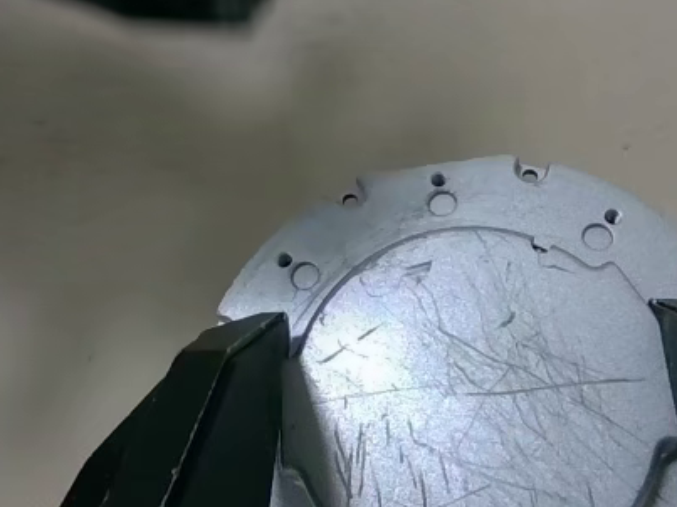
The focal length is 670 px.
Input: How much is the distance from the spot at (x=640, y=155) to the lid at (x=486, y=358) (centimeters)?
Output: approx 7.5 centimeters
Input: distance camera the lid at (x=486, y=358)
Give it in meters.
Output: The depth is 0.097 meters.
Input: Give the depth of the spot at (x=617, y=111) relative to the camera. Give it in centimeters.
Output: Roughly 14.7 centimeters.
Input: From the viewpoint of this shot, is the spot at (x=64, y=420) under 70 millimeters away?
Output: No
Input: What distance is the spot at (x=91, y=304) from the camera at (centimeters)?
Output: Estimated at 13.9 centimeters.
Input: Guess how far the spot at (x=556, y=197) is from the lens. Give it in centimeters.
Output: I'd estimate 10.4 centimeters.
